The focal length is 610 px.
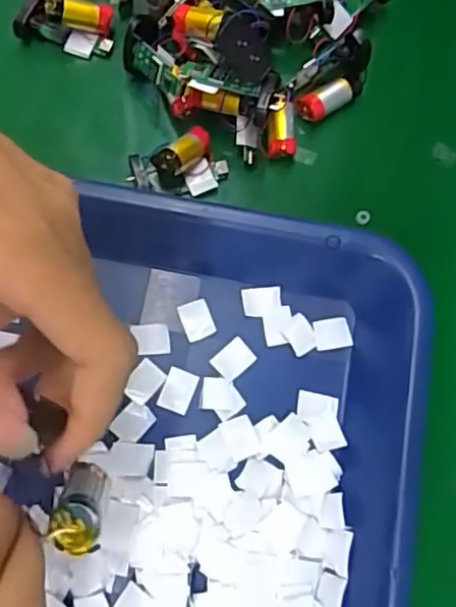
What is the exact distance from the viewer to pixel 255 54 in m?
0.29

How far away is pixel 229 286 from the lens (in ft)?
1.06

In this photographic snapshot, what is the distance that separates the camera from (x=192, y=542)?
290 millimetres

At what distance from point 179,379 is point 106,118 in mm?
152

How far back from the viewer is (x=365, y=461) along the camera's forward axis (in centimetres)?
30.9

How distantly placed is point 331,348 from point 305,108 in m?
0.13

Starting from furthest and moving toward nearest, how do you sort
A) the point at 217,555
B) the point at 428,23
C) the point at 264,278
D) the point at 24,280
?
1. the point at 428,23
2. the point at 264,278
3. the point at 217,555
4. the point at 24,280

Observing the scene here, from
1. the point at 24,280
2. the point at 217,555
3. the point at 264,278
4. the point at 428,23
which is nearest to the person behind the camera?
the point at 24,280

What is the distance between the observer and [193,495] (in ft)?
0.97

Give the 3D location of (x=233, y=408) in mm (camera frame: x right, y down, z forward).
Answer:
(3, 52, 306)

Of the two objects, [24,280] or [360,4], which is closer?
[24,280]

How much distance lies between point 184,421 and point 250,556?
0.07m

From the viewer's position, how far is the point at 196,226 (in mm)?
302

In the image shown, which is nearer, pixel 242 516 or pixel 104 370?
pixel 104 370

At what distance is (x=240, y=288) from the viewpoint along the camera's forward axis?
12.68 inches

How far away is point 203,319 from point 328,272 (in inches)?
2.70

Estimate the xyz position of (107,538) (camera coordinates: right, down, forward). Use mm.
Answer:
(-56, 108, 291)

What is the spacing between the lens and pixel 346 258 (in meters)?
0.30

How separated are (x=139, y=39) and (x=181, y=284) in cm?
13.4

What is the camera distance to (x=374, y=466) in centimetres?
30.9

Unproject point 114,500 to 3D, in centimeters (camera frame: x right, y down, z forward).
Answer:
(-5.3, 9.2, 29.4)

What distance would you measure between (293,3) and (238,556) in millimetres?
286

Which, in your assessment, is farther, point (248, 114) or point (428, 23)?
point (428, 23)
